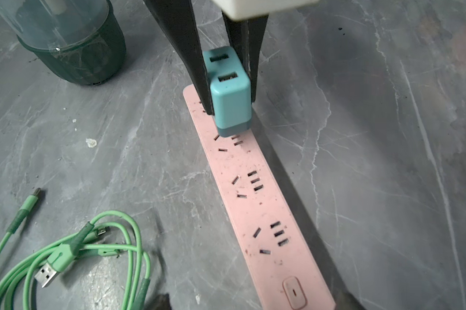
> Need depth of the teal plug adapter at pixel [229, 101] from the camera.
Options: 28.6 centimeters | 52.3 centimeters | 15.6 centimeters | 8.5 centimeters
15.6 centimeters
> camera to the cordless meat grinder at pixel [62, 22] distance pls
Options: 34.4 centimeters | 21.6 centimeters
21.6 centimeters
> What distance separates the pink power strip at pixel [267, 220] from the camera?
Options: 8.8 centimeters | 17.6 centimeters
17.6 centimeters
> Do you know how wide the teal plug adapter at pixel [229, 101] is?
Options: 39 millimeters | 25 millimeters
25 millimeters
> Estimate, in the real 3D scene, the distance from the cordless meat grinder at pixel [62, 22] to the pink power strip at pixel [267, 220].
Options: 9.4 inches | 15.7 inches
9.4 inches
